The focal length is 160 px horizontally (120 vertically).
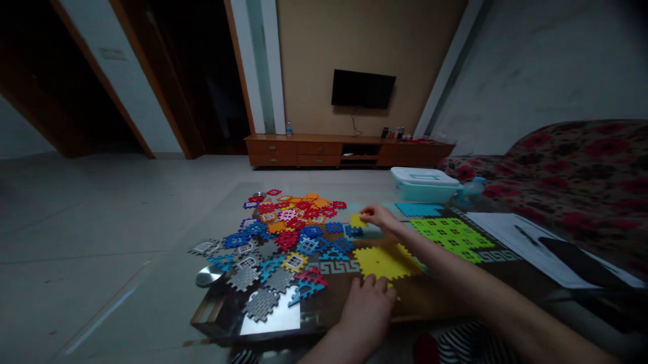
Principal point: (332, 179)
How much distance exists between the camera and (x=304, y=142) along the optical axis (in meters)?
1.835

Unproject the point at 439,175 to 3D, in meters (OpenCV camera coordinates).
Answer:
(0.482, -0.023, 0.720)

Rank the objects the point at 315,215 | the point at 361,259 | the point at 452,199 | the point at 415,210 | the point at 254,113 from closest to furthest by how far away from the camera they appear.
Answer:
1. the point at 361,259
2. the point at 315,215
3. the point at 415,210
4. the point at 452,199
5. the point at 254,113

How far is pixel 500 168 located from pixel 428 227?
1.252 metres

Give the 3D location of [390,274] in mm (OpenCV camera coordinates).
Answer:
(132, 287, 364)

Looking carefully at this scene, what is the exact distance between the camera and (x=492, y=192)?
103.1 cm

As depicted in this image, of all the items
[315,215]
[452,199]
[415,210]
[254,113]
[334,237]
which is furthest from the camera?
[254,113]

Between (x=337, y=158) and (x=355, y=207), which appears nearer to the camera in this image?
(x=355, y=207)

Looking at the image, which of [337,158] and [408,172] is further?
[337,158]

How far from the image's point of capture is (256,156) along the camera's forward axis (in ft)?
5.860

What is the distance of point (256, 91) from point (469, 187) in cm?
208.5

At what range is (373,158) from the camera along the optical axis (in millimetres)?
2023

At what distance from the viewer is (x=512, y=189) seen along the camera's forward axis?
100.6 cm

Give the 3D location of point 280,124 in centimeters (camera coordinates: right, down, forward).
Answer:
(-62.3, -86.4, 192.1)

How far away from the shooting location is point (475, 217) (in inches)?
24.63

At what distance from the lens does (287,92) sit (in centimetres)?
174.6

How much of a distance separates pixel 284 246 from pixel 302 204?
0.713 ft

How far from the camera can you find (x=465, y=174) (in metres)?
1.136

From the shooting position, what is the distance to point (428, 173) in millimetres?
735

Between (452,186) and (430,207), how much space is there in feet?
0.461

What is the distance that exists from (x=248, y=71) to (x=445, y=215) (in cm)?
218.1

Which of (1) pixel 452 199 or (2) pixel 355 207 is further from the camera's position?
(1) pixel 452 199

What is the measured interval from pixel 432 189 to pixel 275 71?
1994 mm
